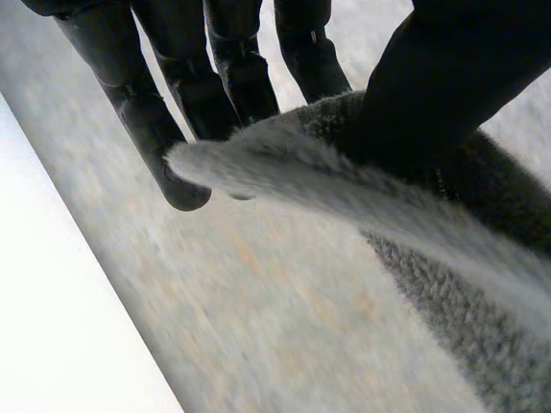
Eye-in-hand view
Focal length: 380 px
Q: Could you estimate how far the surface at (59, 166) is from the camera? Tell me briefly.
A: 77.2 centimetres or so.
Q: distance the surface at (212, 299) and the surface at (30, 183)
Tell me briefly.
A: I get 41.7 centimetres.
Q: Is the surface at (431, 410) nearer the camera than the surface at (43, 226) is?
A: yes
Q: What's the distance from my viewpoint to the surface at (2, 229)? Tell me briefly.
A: 62.0 centimetres, roughly.
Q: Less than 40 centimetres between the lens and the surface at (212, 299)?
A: no
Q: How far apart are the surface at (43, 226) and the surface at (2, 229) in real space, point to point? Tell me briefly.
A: Best guess: 6.2 centimetres.
